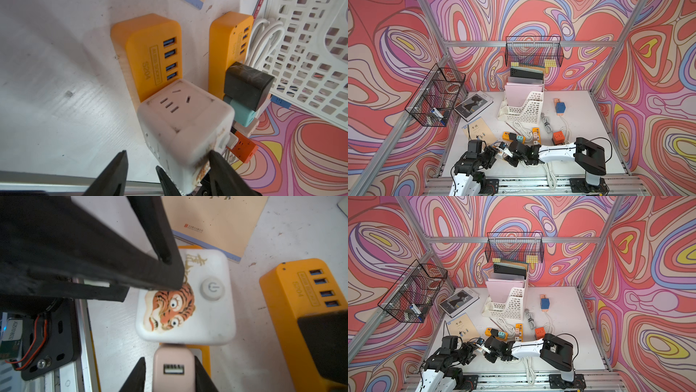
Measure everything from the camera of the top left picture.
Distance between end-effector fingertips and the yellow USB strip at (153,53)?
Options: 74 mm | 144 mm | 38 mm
74 mm

